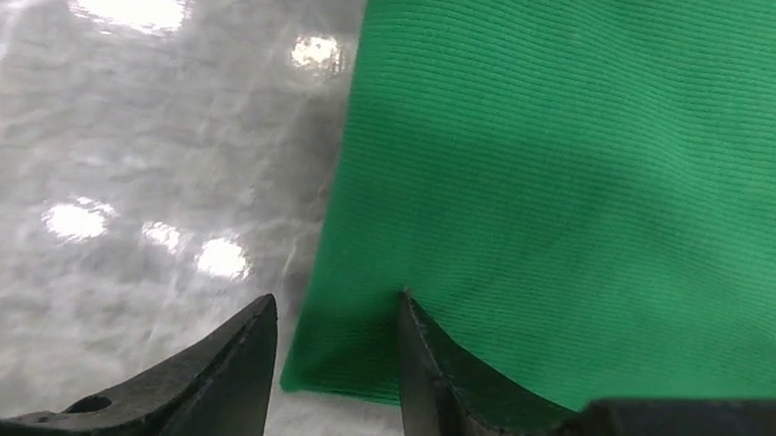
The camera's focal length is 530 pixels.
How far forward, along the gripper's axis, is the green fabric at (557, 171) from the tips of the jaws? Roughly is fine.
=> Approximately 0.03 m
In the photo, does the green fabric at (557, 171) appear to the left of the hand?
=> No
